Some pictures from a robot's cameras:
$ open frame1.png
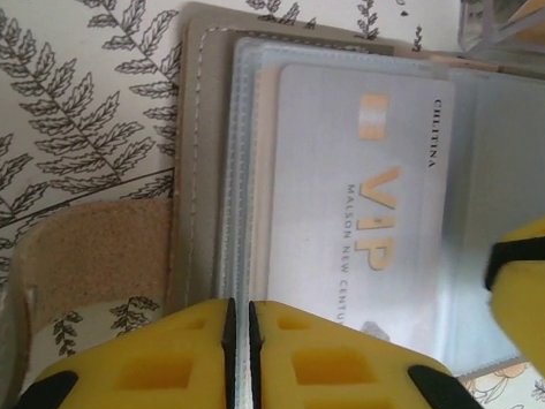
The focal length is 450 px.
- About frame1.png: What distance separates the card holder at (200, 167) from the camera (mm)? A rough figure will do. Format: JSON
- {"answer_mm": 103}
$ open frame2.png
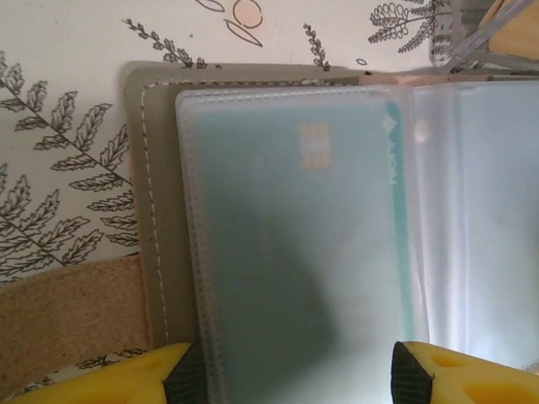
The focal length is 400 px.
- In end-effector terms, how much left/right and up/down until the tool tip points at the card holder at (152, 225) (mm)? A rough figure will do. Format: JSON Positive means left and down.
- {"left_mm": 34, "down_mm": -29}
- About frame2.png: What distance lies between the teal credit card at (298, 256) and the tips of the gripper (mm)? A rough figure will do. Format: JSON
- {"answer_mm": 25}
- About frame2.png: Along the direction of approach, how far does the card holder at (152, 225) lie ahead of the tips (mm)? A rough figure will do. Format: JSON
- {"answer_mm": 13}
